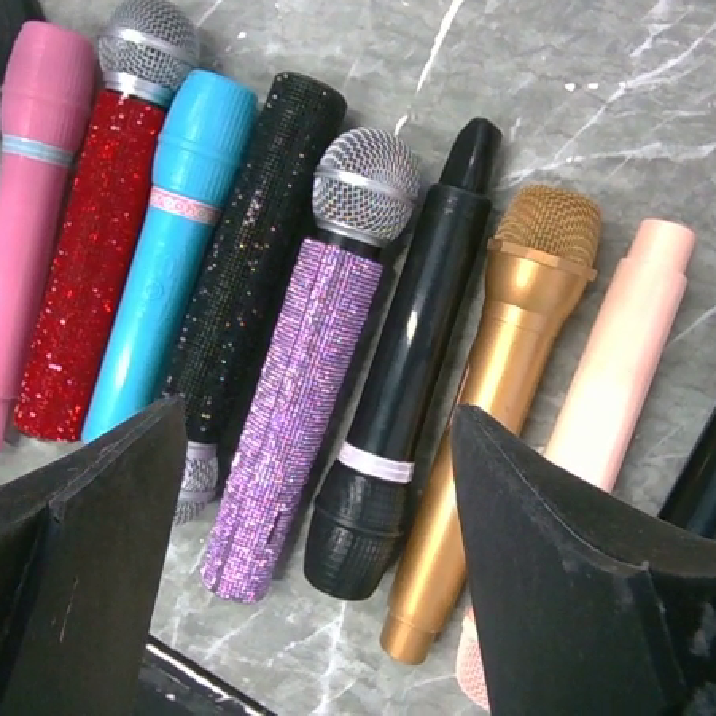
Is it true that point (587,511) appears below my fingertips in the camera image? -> Yes
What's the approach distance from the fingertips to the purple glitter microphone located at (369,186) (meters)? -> Roughly 0.168 meters
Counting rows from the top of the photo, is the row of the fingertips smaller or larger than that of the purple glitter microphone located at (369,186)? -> Larger
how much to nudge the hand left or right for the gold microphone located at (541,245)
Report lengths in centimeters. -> 9.1 centimeters to the right
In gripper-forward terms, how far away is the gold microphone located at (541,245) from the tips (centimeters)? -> Roughly 13.9 centimeters
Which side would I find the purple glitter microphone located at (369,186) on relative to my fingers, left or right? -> Right
